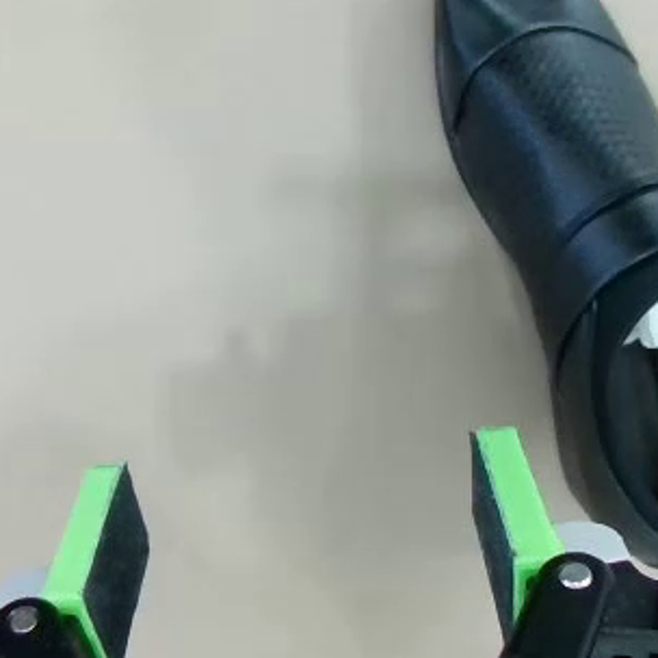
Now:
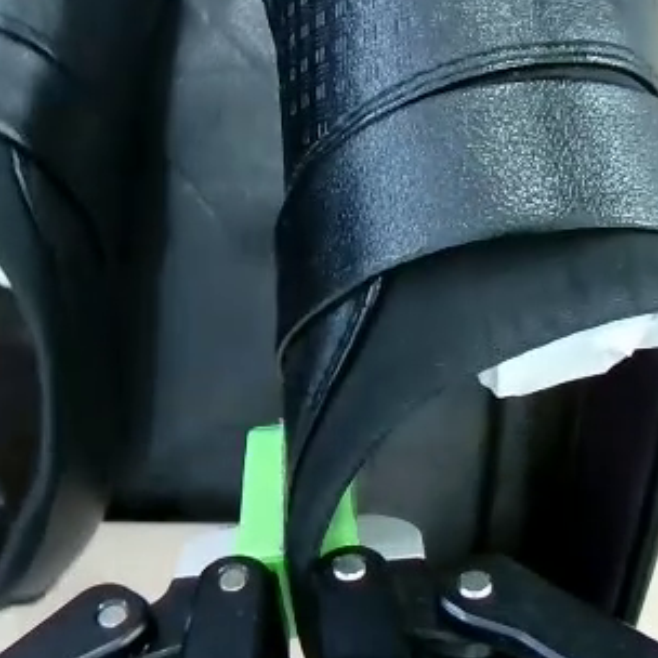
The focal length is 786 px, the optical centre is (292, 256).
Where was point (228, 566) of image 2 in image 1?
on the gripper
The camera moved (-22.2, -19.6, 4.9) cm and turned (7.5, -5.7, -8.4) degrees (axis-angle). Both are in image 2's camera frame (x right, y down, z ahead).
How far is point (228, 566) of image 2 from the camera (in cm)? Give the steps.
Match in image 1: it moves with the camera, so can't triangulate
Depth by eye ≈ 10.7 cm
